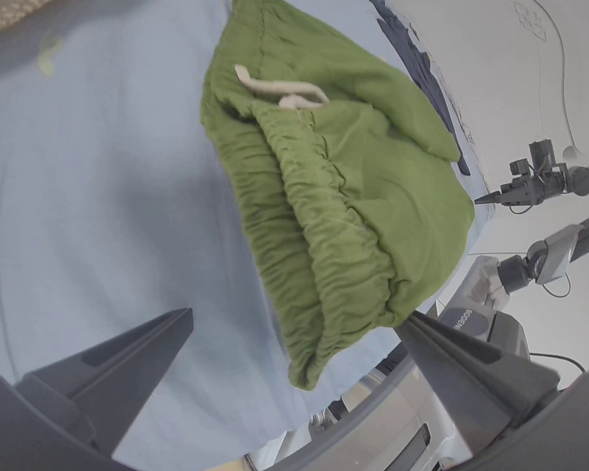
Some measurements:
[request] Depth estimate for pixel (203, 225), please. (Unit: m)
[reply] 0.111 m
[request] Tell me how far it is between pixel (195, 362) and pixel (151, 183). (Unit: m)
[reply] 0.095 m
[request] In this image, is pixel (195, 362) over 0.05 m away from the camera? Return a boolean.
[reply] true
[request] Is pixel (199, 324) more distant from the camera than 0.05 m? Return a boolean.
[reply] true
